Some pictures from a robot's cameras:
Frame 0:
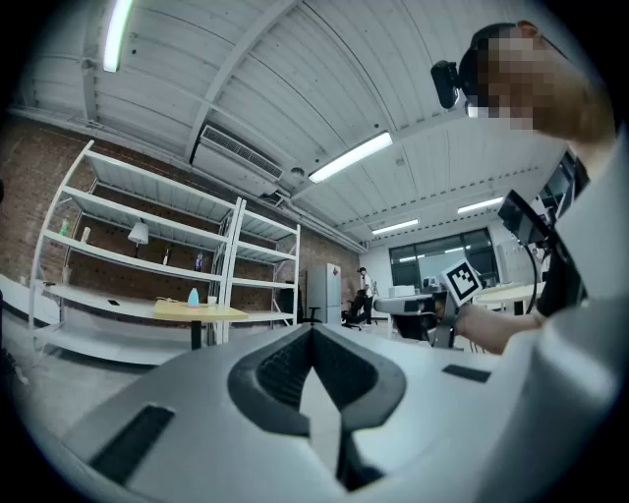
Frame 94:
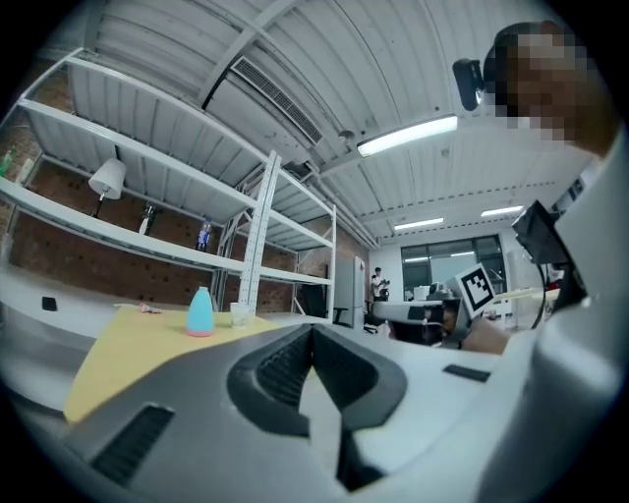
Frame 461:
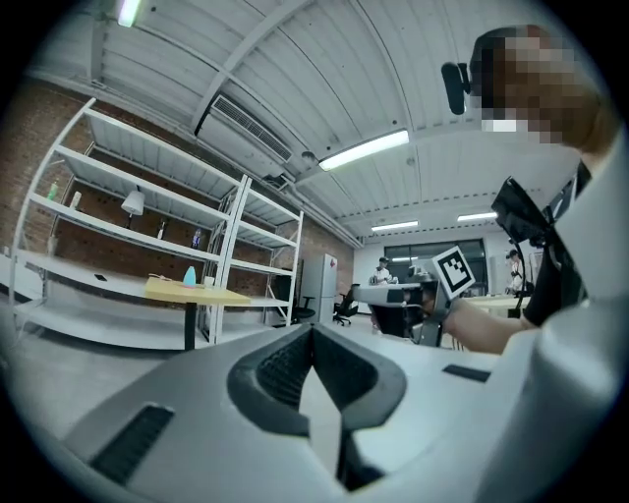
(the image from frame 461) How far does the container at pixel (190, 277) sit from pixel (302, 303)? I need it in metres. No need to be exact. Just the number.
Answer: 2.3
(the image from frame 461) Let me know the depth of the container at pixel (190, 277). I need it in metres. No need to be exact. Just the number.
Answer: 0.8
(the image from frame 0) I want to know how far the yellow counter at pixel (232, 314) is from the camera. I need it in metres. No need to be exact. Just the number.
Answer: 0.9
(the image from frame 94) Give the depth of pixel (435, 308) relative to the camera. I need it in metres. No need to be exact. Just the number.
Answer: 0.2
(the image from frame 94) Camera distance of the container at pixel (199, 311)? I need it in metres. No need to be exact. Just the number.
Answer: 0.3
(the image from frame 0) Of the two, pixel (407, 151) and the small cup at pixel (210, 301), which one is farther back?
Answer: pixel (407, 151)
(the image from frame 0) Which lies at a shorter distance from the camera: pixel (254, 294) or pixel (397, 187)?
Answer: pixel (254, 294)
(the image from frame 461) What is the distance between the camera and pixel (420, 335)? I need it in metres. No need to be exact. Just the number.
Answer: 0.2
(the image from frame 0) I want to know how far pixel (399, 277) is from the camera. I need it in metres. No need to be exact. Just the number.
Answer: 4.6
